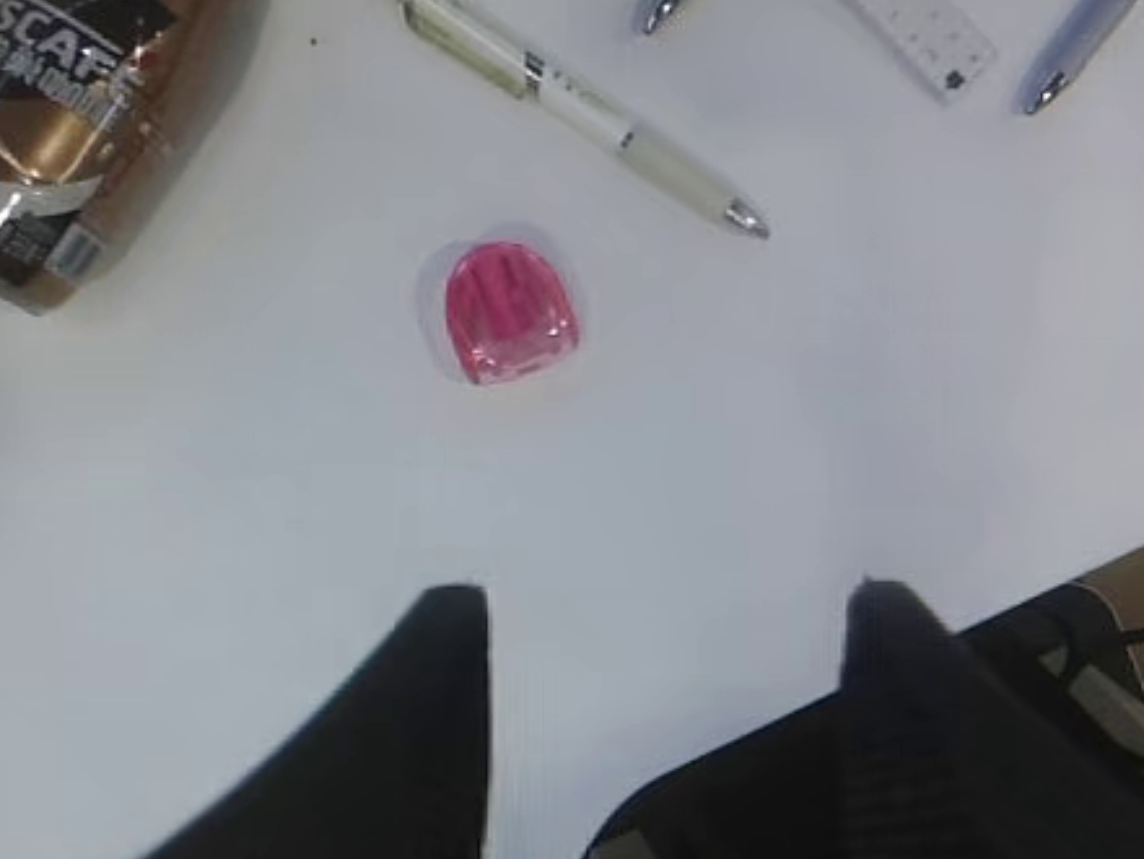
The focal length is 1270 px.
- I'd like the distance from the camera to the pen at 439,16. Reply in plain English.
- The range from the camera to the pen at 439,16 is 15.7 inches.
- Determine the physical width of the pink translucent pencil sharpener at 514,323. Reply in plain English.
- The width across the pink translucent pencil sharpener at 514,323 works out to 1.4 inches.
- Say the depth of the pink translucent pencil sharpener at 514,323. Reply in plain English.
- Relative to the camera, the pink translucent pencil sharpener at 514,323 sits at a depth of 15.1 inches.
